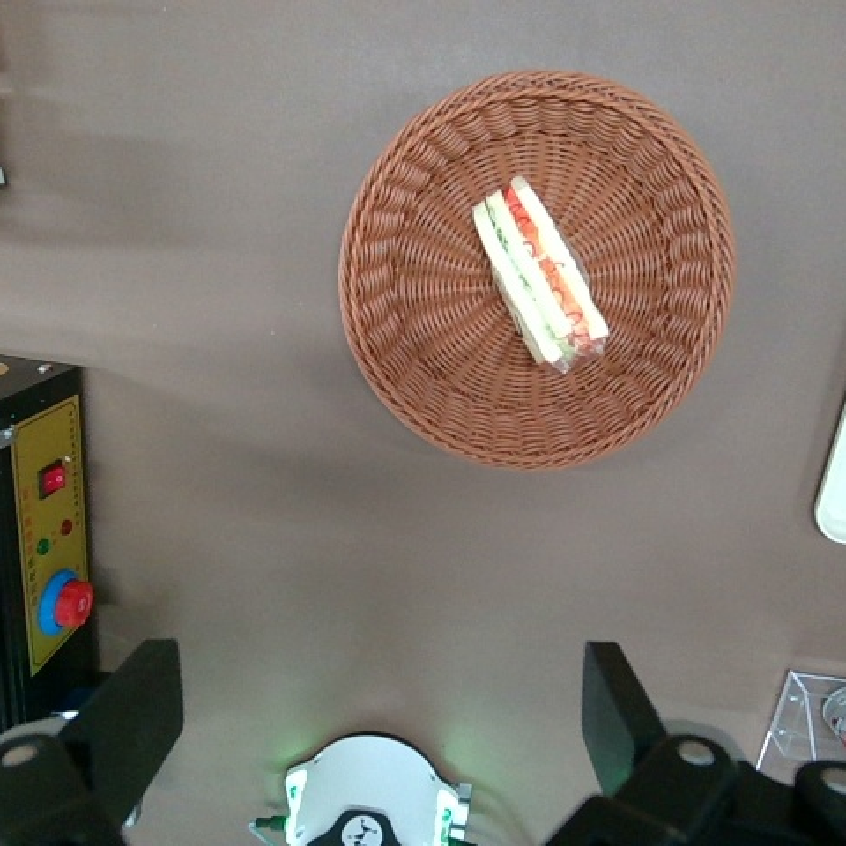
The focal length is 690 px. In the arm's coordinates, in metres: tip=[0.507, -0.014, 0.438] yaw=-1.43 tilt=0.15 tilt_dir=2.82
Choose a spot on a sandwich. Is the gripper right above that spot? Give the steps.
Sandwich: at (545, 289)
Going straight down, the gripper lands at: (454, 343)
Offset right in the image ~ 0.066 m
Offset up in the image ~ 0.052 m
Image right, in the arm's axes = (cos(yaw), sin(yaw)) = (cos(-1.43), sin(-1.43)) = (0.140, -0.990)
Image up, in the arm's axes = (-sin(yaw), cos(yaw)) = (0.990, 0.140)
Move = offset right * image right + offset up * image up = 0.066 * (0.140, -0.990) + 0.052 * (0.990, 0.140) = (0.061, -0.058) m
New position = tip + move = (0.507, -0.014) + (0.061, -0.058) = (0.568, -0.072) m
Distance to move = sqrt(0.061**2 + (-0.058)**2) = 0.084 m
Lined up (within 0.02 m)? 0.084 >= 0.02, so no
